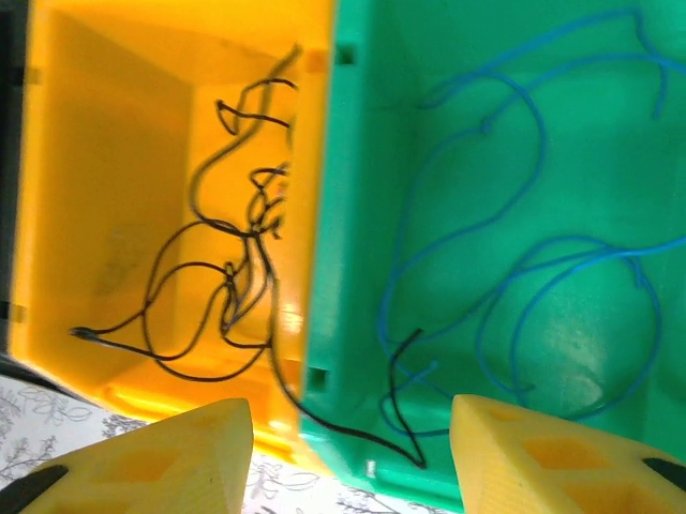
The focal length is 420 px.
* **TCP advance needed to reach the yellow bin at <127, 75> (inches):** 5.0
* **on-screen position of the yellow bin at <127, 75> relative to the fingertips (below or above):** above
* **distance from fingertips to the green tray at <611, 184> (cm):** 13.4
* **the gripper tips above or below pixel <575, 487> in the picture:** above
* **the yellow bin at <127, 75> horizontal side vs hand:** left
